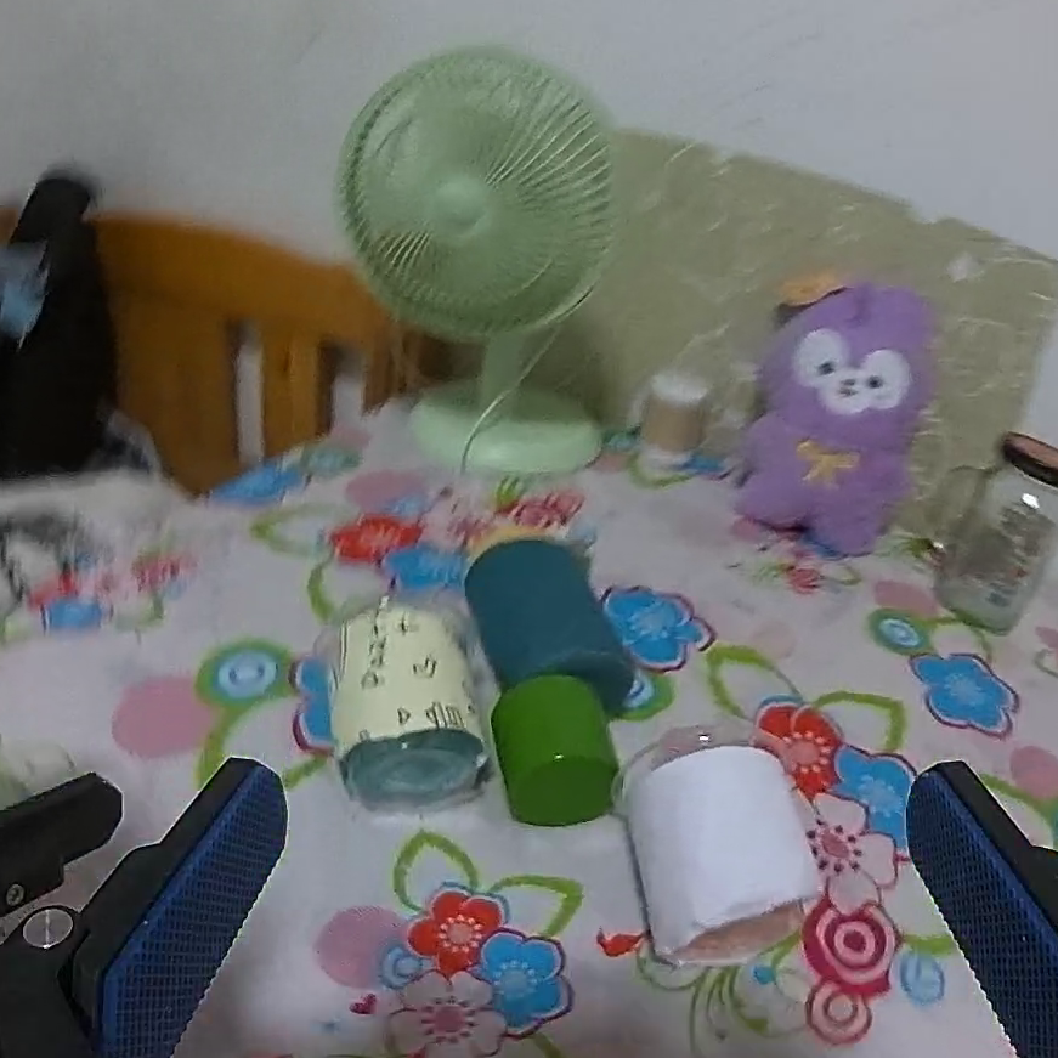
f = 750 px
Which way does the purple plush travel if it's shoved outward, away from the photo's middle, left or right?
right
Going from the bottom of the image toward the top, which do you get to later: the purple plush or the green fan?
the green fan
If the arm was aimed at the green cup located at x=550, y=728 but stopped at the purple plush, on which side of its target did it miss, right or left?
right
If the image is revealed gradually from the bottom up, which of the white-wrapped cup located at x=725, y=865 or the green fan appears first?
the white-wrapped cup
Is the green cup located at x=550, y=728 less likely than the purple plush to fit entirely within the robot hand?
no
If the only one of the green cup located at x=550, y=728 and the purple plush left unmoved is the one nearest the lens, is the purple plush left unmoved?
no
